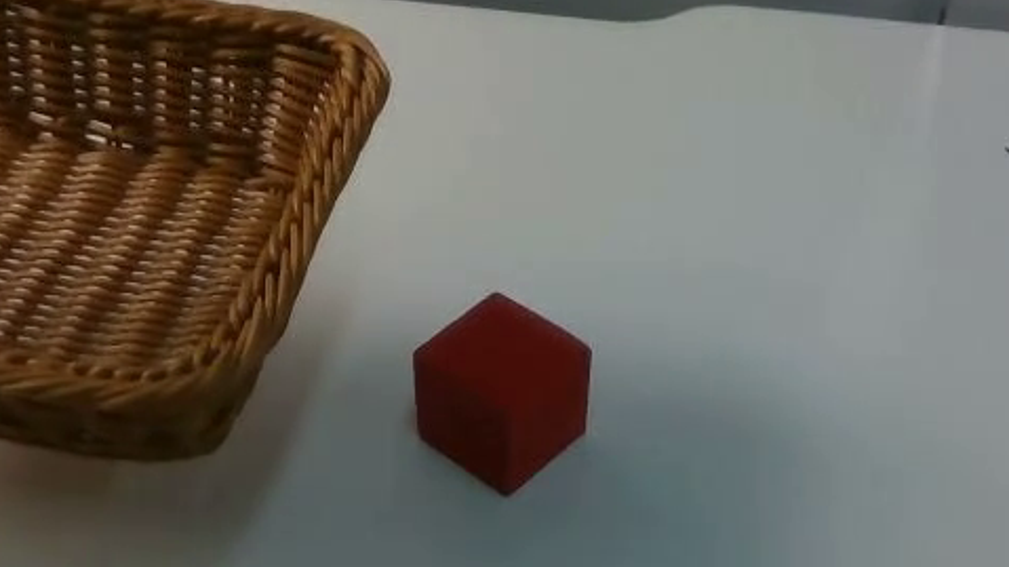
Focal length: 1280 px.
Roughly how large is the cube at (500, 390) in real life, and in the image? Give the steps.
Real span: about 7.3 cm
Endpoints: (427, 340), (573, 440)
Span in pixels = sqrt((573 - 427)^2 + (440 - 340)^2) = 177 px
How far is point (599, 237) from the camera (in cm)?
61.7
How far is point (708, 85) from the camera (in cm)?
70.3
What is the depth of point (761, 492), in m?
0.505
